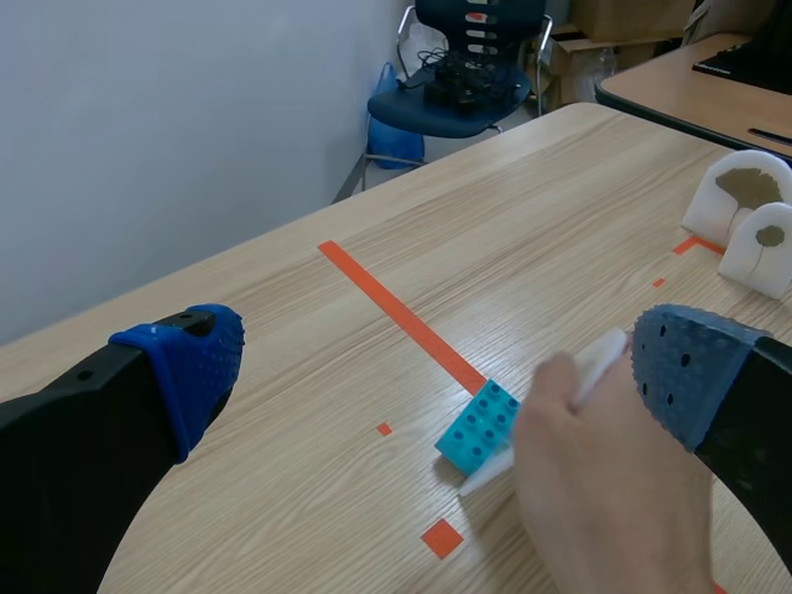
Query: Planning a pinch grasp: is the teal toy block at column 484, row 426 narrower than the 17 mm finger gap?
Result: no
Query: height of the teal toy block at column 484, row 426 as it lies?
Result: Its top is 33 mm up.
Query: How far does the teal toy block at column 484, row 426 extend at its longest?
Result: Approximately 63 mm.
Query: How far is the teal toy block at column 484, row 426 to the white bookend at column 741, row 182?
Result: It comes to 364 mm.
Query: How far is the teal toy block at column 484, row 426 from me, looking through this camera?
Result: Maybe 337 mm.
